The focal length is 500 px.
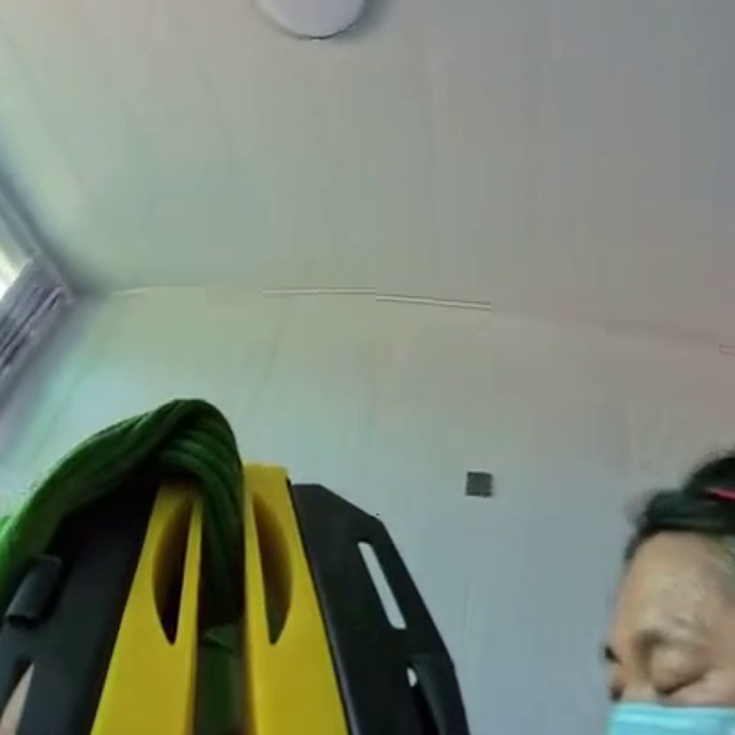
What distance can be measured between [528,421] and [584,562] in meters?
0.76

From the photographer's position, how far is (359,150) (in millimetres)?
2566

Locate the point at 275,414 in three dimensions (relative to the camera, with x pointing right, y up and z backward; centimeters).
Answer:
(-49.1, -24.8, -268.5)

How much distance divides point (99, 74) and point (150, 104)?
344 mm

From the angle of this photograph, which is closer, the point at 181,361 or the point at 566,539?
the point at 566,539

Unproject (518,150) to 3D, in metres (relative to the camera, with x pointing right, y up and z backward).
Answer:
(0.771, 1.057, -2.398)

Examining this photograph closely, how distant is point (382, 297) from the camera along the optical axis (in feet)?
10.73

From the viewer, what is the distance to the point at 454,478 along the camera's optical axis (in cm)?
236.3

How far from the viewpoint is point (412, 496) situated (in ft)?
7.58

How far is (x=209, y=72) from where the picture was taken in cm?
230.0

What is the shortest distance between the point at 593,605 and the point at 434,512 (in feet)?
2.68

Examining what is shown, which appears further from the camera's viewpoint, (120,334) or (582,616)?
(120,334)

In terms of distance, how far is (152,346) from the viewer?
10.335ft

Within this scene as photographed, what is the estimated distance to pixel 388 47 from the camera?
212.8 centimetres

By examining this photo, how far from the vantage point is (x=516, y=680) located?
5.684 feet

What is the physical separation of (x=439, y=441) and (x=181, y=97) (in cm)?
222.2

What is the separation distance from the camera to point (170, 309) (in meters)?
3.39

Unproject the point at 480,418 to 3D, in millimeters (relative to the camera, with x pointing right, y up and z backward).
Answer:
(583, -239, -2591)

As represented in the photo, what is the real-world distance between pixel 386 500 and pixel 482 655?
0.82 m

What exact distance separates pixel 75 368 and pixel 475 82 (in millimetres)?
2976

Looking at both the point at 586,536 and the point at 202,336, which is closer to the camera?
the point at 586,536
